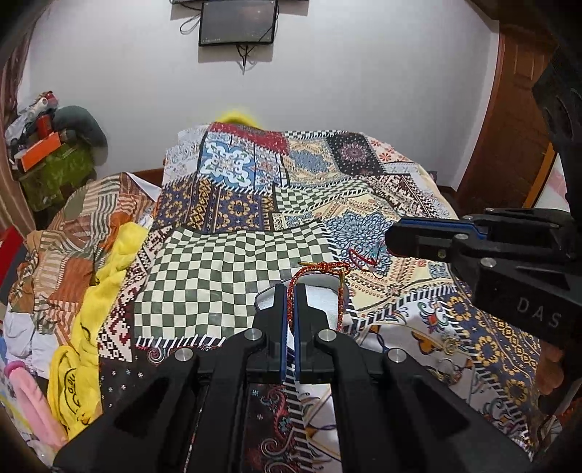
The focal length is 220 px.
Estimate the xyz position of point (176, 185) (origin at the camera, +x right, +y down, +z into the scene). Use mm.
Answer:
(-243, -104, 423)

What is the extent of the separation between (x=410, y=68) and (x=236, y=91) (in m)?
1.156

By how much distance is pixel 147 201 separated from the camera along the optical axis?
694mm

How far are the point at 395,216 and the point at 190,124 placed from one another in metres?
1.258

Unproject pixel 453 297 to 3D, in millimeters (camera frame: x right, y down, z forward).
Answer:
(211, 82, 227)

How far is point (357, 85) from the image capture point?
3.684 feet

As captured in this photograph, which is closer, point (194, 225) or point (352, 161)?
point (194, 225)

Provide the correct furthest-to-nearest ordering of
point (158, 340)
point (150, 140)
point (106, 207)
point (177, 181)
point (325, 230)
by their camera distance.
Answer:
point (150, 140), point (106, 207), point (177, 181), point (325, 230), point (158, 340)

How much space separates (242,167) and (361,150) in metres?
0.417

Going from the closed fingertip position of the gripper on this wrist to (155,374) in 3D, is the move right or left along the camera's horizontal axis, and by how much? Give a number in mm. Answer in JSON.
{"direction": "left", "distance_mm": 44}

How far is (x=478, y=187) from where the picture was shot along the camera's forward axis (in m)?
1.445

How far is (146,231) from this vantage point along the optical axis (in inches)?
15.16

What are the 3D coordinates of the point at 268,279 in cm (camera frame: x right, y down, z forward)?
(-2.9, 5.5, 26.9)

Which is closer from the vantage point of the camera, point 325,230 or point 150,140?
point 325,230

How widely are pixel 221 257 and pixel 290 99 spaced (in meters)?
1.198

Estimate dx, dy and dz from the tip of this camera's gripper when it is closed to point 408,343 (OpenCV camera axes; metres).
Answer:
(0.115, 0.073, 0.050)

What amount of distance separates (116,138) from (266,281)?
4.845ft

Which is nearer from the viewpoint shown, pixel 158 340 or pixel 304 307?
pixel 304 307

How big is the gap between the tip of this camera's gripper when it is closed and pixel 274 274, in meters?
0.147

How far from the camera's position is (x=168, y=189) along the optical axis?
0.424m

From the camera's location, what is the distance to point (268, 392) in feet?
0.568

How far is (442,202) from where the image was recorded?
535mm

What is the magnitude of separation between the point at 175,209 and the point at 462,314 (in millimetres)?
491

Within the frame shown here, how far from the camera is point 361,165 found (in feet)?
2.102

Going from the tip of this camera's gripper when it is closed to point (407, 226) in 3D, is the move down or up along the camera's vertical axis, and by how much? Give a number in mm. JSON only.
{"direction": "up", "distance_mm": 39}

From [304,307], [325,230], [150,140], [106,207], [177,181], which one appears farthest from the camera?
[150,140]

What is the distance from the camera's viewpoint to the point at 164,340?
19.8 cm
